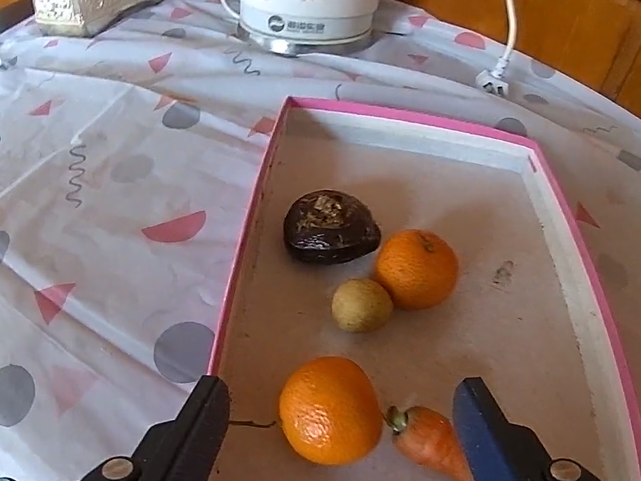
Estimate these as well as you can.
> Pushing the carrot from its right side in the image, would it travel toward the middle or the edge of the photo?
The middle.
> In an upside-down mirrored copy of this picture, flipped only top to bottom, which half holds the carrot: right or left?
Right.
